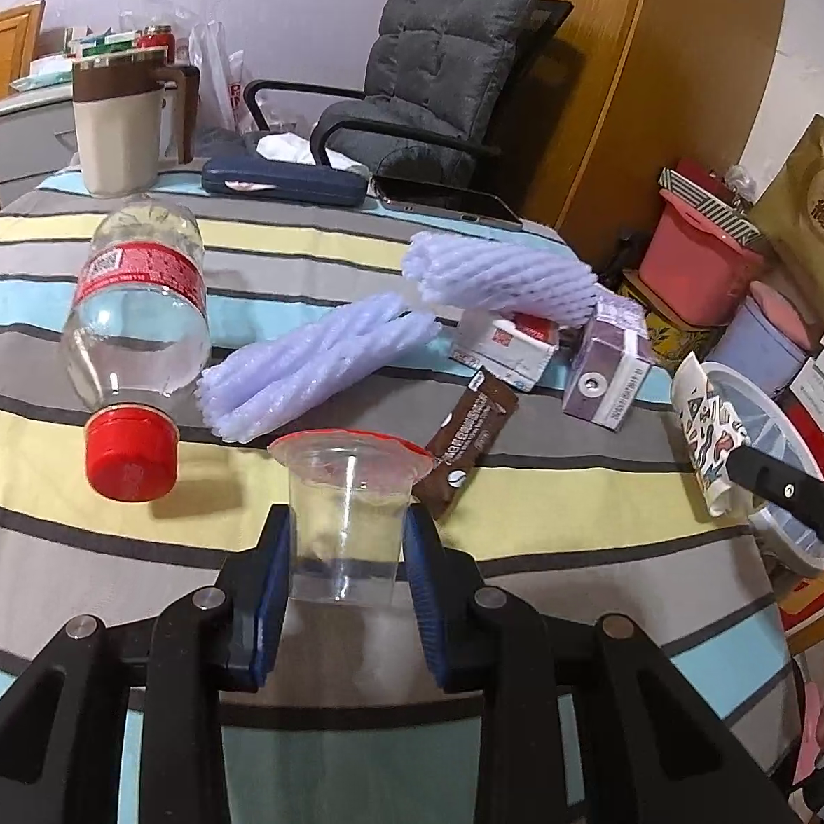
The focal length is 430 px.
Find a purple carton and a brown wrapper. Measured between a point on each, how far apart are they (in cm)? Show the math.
Purple carton: pixel (609, 362), depth ~ 18.8 cm
Brown wrapper: pixel (469, 446), depth ~ 17.9 cm
Gap in the image plane ~ 8.8 cm
Depth gap = 18.8 - 17.9 = 0.9 cm
Straight-line distance = sqrt(gap in the image plane**2 + depth gap**2) = sqrt(8.8**2 + 0.9**2) = 8.8 cm
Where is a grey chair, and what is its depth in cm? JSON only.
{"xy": [427, 89], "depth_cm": 53.4}
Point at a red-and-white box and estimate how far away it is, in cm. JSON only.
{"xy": [511, 341], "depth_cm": 20.7}
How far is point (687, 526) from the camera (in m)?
0.176
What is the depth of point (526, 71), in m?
0.439
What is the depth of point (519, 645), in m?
0.063
